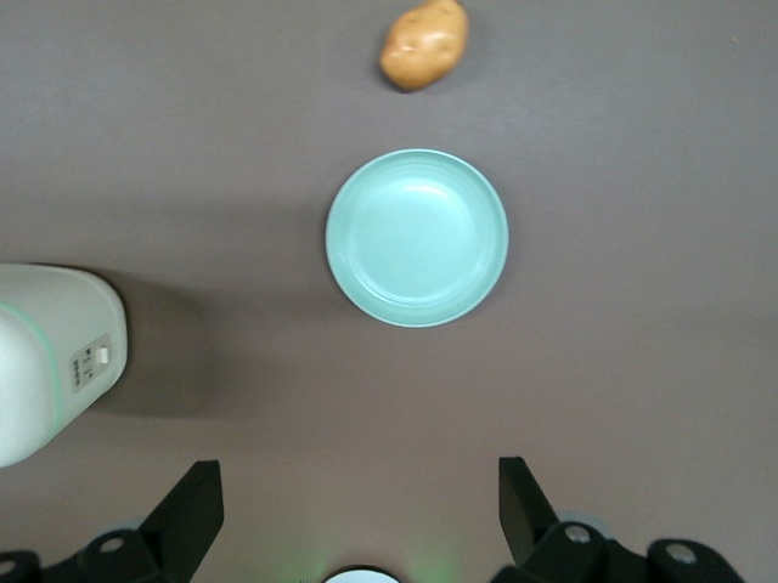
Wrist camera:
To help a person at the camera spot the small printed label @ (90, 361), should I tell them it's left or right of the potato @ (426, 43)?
Left.
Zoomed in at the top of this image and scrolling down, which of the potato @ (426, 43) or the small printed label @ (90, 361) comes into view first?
The potato.
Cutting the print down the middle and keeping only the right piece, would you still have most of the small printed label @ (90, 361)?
No.
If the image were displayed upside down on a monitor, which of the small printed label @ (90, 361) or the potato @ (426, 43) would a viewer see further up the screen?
The small printed label.
